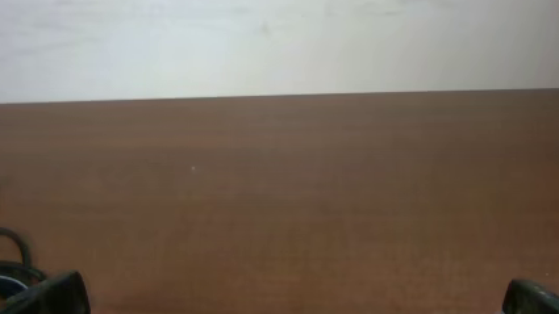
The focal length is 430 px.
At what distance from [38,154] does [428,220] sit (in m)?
0.46

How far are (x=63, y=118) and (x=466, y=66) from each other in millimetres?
576

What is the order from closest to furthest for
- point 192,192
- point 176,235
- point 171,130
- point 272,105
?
point 176,235, point 192,192, point 171,130, point 272,105

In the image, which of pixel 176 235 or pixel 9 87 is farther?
pixel 9 87

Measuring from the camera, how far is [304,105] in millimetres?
595

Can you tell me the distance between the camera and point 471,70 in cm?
58.8

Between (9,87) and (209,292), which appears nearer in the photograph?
(209,292)

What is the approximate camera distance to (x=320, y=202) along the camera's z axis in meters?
0.41

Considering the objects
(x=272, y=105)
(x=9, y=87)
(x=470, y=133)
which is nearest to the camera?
(x=470, y=133)

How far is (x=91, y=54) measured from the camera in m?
0.63

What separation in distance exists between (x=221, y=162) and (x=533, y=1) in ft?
1.48

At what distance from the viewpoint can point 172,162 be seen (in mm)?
490

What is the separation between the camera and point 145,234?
15.17 inches

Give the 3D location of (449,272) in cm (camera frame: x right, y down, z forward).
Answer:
(12.8, 8.7, 31.8)

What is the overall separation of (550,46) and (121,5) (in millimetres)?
591

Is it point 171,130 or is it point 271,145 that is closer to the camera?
point 271,145

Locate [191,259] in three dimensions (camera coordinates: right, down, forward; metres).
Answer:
(-0.071, 0.083, 0.352)

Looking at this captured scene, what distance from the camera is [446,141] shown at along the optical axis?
48.5 cm

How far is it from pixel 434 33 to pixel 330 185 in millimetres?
291

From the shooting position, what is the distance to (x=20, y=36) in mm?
623

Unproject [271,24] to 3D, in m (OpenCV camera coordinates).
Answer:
(-0.010, -0.183, 0.583)

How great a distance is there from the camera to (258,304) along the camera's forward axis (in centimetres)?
30.8

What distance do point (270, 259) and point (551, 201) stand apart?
0.856ft
